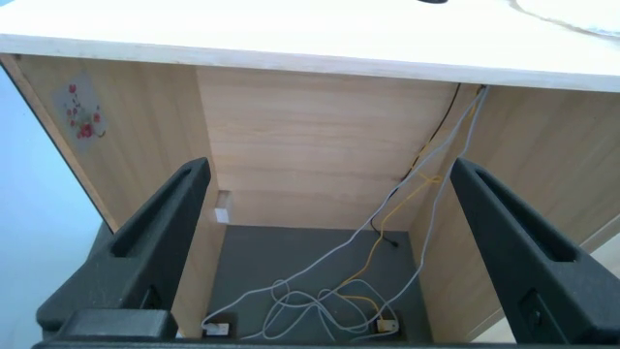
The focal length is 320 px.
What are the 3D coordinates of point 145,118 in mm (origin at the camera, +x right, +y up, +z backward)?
(-282, 106, -555)

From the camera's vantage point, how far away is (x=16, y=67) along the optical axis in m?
0.289

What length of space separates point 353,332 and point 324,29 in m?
0.991

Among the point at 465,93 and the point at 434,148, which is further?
the point at 434,148

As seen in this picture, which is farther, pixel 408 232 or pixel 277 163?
pixel 408 232

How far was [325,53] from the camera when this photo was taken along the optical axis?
0.851 feet

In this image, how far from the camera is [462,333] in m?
0.896

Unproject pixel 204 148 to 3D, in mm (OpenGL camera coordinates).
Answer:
(-298, 89, -917)

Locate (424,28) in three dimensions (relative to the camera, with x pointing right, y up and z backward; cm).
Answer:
(12.0, 15.8, -33.4)

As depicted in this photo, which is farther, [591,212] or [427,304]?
[427,304]

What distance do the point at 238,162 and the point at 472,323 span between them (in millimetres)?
807

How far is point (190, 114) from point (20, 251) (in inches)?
31.08

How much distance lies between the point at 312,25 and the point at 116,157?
13.12 inches

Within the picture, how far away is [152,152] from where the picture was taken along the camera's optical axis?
58.4 cm

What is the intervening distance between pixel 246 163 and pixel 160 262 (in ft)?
3.147

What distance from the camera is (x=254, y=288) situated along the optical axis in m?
1.125

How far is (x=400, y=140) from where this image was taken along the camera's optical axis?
3.179 feet

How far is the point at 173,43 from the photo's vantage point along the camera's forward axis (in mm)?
257

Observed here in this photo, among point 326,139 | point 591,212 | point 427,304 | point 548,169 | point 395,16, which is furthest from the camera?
point 427,304

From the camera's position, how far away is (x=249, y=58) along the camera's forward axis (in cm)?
26.0

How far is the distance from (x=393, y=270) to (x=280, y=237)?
1.454ft

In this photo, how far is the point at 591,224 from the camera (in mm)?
537

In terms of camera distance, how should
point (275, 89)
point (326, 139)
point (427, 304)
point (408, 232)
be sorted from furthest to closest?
point (408, 232), point (427, 304), point (326, 139), point (275, 89)
